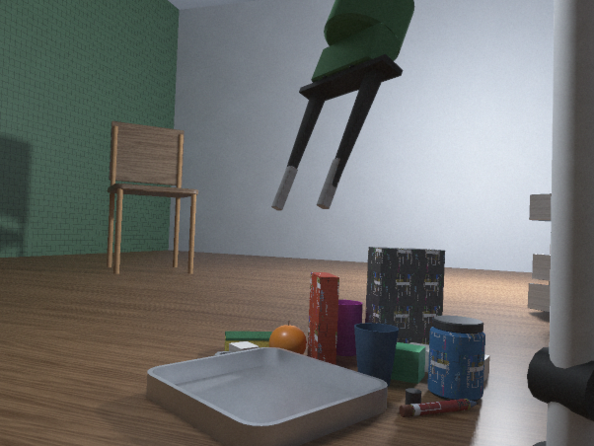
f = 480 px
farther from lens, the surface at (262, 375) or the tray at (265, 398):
surface at (262, 375)
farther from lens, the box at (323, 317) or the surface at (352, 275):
surface at (352, 275)
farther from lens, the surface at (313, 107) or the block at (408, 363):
block at (408, 363)
